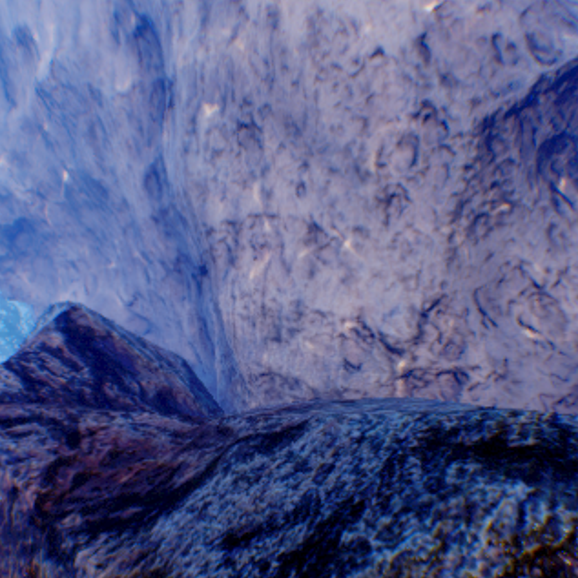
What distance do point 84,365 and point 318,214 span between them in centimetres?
243

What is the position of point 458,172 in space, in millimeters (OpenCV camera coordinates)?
(1346, -895, 4955)

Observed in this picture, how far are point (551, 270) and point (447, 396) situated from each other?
133 cm

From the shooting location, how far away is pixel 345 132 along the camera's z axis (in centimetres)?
514

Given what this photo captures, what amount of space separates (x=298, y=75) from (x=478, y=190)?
69.9 inches

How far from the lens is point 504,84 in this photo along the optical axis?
4.93 metres

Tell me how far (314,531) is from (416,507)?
30 centimetres

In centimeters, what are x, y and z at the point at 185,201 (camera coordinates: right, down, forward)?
(-106, -84, 602)

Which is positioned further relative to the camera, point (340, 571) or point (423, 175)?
point (423, 175)

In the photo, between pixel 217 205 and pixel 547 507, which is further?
pixel 217 205

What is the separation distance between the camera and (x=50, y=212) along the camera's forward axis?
9.75 metres

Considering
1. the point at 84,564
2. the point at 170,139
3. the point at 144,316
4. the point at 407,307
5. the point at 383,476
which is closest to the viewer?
the point at 383,476

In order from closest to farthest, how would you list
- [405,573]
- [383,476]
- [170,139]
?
[405,573], [383,476], [170,139]

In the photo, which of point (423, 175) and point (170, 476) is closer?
point (170, 476)

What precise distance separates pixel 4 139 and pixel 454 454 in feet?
32.6

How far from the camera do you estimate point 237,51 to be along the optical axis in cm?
543

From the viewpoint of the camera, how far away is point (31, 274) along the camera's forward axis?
10454 millimetres

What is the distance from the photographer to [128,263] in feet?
29.6

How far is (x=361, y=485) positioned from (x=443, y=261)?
356 centimetres

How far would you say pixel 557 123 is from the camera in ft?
17.0

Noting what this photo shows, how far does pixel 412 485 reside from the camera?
1.57 m

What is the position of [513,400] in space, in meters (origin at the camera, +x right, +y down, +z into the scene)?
(1.85, 0.94, 4.85)

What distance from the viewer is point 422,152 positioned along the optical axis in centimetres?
497
